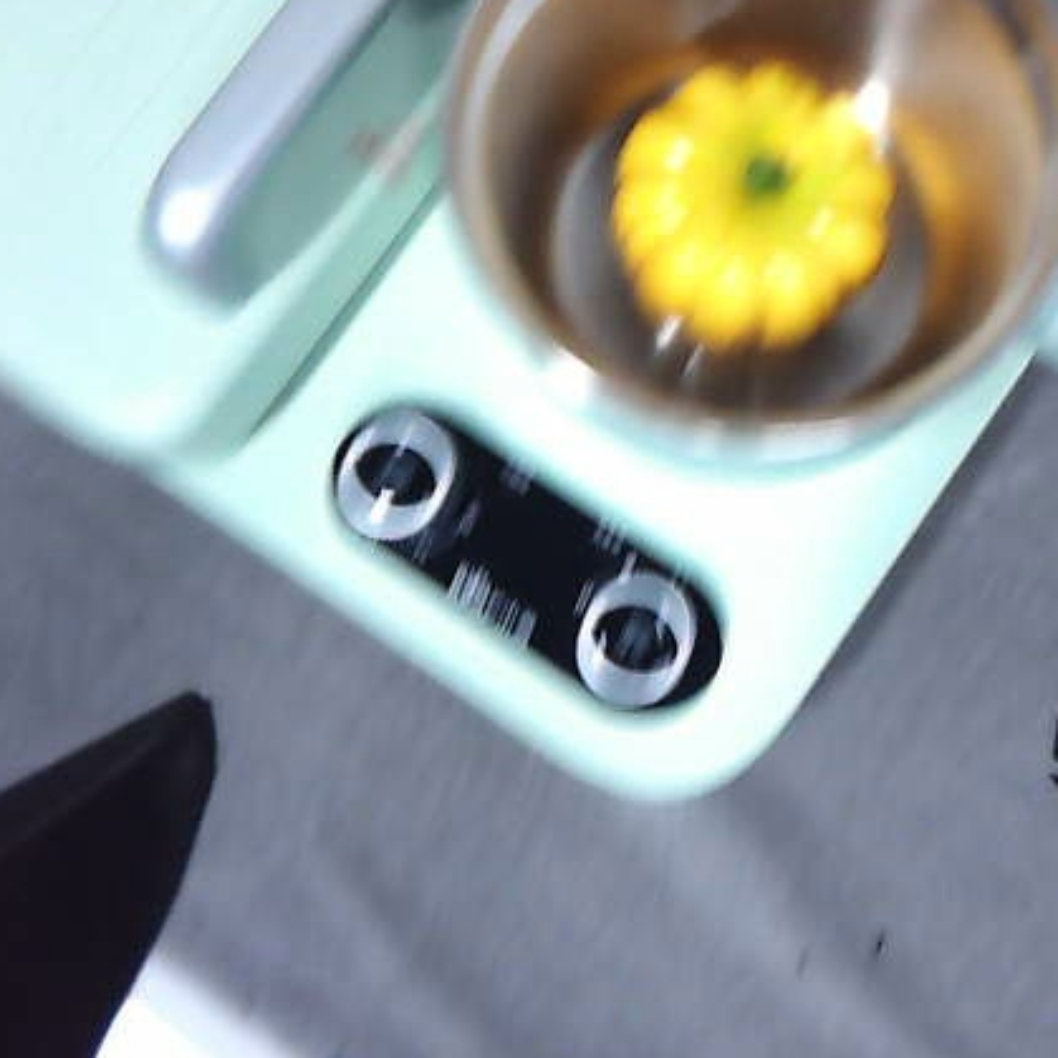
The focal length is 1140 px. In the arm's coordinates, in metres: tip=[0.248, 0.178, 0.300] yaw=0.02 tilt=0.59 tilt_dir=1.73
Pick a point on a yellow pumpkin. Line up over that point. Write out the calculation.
Yellow pumpkin: pixel (756, 200)
Going straight down, the gripper lands at: (698, 710)
Gap right in the picture ≈ 0.017 m
Gap up in the picture ≈ 0.133 m
Picture right, in the arm's axes = (cos(yaw), sin(yaw)) = (cos(0.02), sin(0.02)) = (1.000, 0.020)
Picture up, in the arm's axes = (-sin(yaw), cos(yaw)) = (-0.020, 1.000)
Move = gap right × picture right + gap up × picture up = 0.017 × (1.000, 0.020) + 0.133 × (-0.020, 1.000) = (0.014, 0.133) m
Target = tip + move = (0.248, 0.178) + (0.014, 0.133) = (0.262, 0.311) m
Distance to move = √(0.014² + 0.133²) = 0.134 m
Already lined up (within 0.02 m)? 0.134 ≥ 0.02, so no
